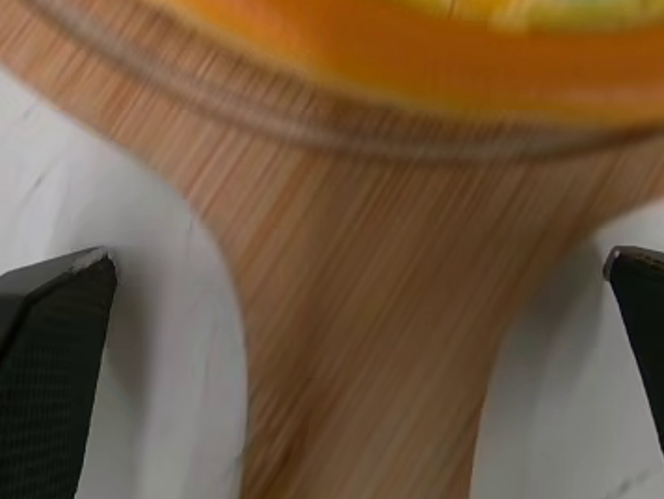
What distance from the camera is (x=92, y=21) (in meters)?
0.098

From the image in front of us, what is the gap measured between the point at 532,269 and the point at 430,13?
0.039m

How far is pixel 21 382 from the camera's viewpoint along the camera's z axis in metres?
0.069

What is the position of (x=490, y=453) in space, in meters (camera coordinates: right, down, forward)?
(0.021, 0.028, 0.102)

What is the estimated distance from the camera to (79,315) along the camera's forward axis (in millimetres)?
83

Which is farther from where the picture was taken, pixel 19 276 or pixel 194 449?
pixel 194 449

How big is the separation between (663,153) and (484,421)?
0.151 feet

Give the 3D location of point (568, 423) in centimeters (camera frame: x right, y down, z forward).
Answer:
(3.3, 2.4, 10.4)

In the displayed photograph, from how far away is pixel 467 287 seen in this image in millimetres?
101

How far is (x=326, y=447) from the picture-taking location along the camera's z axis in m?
0.100

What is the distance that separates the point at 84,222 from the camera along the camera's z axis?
0.104m

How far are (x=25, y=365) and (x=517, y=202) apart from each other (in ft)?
0.217

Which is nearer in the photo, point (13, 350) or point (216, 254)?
point (13, 350)

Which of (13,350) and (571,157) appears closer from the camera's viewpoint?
(13,350)

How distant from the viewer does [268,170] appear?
0.099m

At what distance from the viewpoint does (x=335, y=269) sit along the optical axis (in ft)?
0.327

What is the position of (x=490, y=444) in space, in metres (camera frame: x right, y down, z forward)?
(0.022, 0.026, 0.102)

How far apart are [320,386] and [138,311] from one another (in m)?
0.028

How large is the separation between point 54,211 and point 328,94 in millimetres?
43

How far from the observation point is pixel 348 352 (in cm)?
10.0
